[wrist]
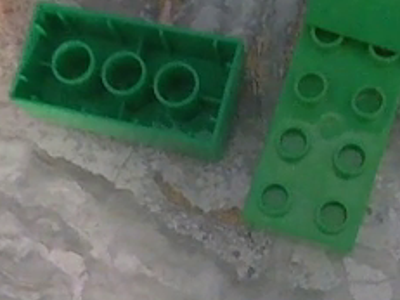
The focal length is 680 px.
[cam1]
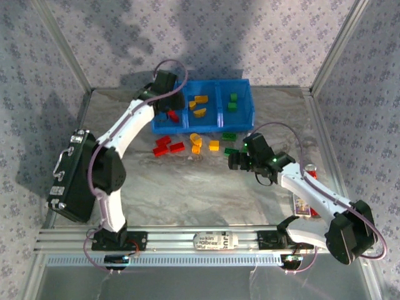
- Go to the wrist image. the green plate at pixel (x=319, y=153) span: 5.6 cm
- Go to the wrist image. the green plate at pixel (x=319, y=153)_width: 3.1 cm
